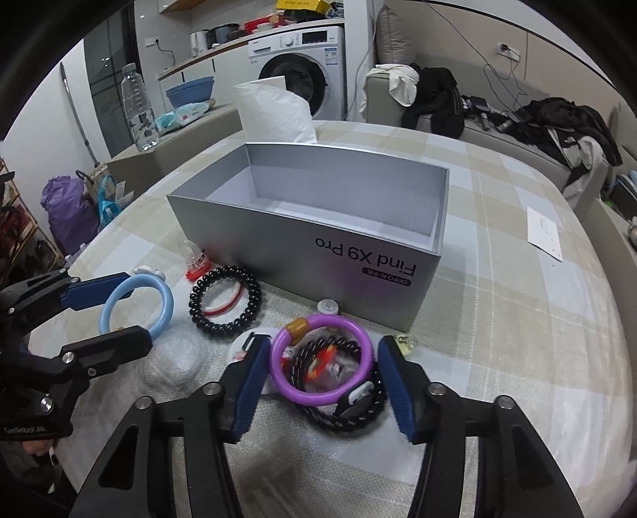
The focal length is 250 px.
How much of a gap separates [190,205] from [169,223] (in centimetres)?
13.0

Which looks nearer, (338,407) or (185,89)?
(338,407)

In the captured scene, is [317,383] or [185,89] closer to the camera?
[317,383]

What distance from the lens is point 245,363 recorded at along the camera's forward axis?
9.0 cm

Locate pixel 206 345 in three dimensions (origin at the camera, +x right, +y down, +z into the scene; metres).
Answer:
(-0.075, 0.043, 0.138)

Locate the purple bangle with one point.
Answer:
(323, 359)

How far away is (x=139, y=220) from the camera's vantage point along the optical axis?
0.816ft

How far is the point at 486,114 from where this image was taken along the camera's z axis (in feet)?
2.569

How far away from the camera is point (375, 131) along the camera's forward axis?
15.51 inches

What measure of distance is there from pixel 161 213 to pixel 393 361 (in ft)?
1.001

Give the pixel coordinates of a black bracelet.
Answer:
(358, 414)

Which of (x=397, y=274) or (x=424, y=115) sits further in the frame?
(x=424, y=115)

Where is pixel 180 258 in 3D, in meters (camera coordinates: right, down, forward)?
(-0.132, -0.017, 0.194)

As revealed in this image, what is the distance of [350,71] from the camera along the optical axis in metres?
0.986

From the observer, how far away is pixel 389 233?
19.3 cm

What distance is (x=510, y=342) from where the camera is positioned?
12.4 centimetres

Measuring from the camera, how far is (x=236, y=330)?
0.140 meters

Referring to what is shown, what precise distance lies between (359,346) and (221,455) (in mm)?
84

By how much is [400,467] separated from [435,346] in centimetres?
7.2
